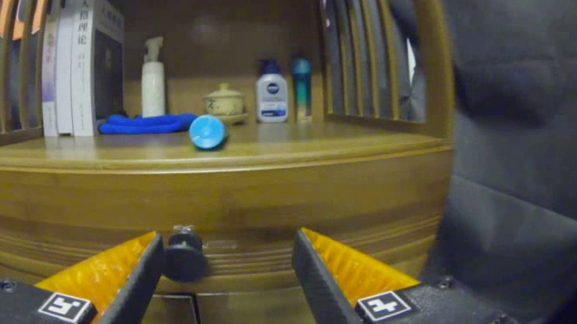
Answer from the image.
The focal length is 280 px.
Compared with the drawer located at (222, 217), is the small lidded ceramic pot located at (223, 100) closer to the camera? no
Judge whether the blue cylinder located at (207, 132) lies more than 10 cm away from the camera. yes
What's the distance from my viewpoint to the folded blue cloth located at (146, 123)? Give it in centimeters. 38.0 cm
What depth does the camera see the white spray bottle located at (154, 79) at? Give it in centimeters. 44.9 cm
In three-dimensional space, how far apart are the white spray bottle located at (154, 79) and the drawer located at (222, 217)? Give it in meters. 0.379 m
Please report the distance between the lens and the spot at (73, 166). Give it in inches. 7.0 in
